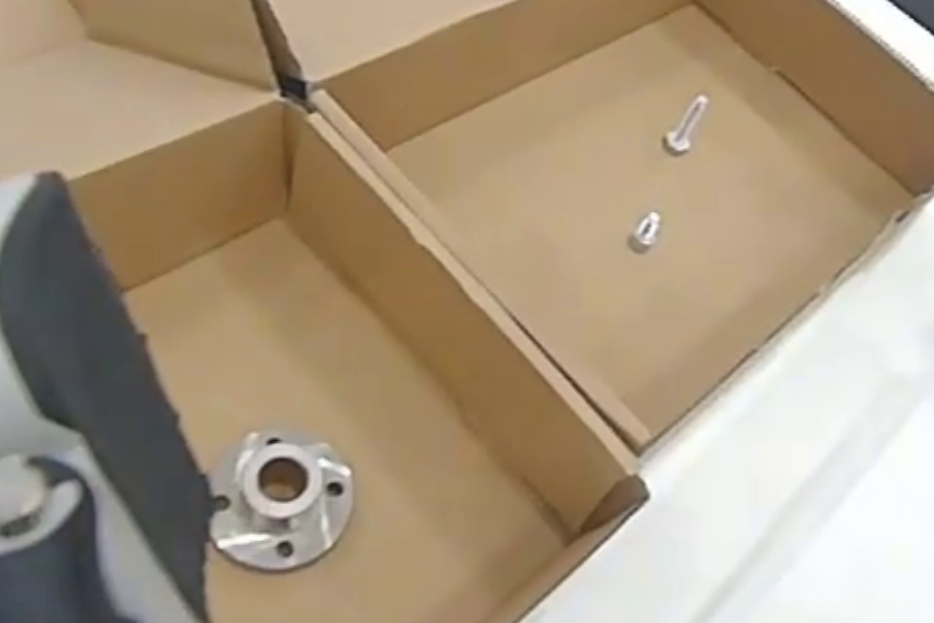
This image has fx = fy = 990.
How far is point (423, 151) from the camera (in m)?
0.514
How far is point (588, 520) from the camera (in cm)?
39.5
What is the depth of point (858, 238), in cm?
57.5
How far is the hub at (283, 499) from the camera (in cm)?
37.3
